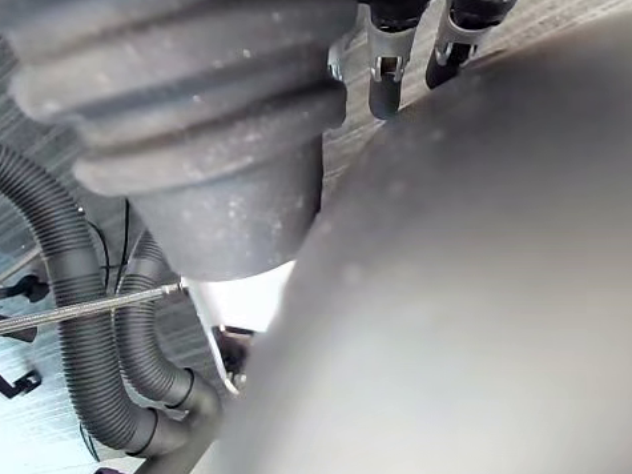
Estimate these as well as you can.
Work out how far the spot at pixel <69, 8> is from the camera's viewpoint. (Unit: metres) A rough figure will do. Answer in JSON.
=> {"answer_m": 0.04}
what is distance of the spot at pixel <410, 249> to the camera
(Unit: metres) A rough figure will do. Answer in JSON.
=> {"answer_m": 0.07}
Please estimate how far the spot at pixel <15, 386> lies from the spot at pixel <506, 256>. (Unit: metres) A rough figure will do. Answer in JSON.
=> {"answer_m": 1.33}
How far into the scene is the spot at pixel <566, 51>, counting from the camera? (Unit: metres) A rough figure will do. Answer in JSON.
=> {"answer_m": 0.11}
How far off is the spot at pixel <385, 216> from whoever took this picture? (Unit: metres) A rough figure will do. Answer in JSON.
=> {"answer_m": 0.08}
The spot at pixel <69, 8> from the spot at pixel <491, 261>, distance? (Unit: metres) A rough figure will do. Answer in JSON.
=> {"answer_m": 0.06}
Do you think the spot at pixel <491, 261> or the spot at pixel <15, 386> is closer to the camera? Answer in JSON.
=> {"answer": "spot at pixel <491, 261>"}
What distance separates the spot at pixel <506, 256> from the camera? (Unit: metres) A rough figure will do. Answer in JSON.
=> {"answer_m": 0.06}
